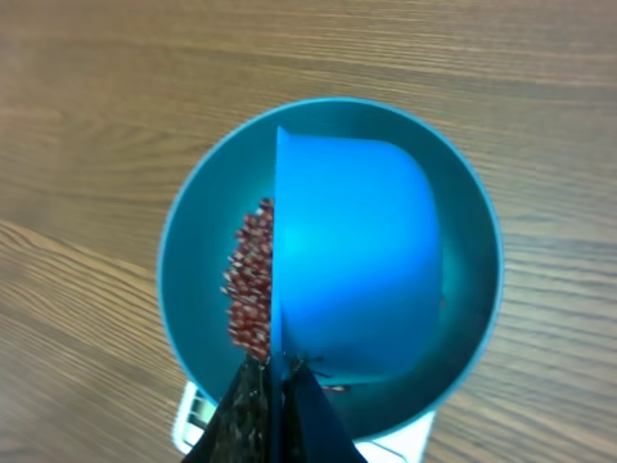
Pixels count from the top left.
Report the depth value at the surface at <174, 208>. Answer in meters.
around 0.224 meters

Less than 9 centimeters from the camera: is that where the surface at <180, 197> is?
no

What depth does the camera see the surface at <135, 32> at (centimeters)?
around 41.1 centimeters

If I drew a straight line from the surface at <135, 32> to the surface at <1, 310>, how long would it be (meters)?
around 0.297 meters

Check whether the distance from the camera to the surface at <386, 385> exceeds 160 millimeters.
yes

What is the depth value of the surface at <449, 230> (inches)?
around 9.2 inches

